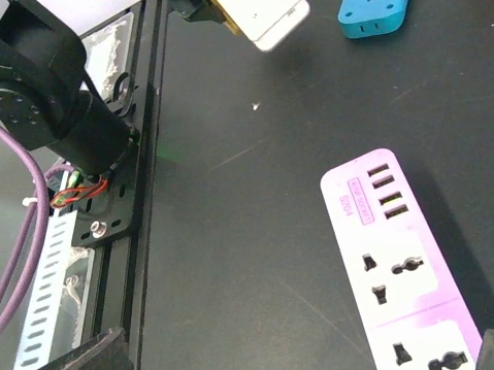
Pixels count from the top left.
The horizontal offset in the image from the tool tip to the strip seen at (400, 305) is five centimetres to the right.
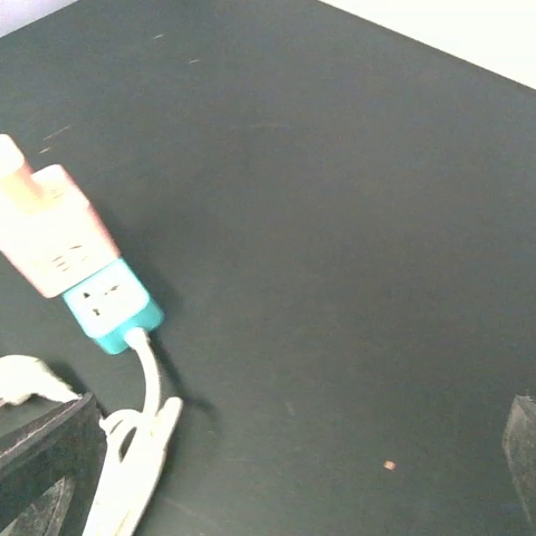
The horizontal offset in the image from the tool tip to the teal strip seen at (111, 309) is thirteen centimetres to the left.
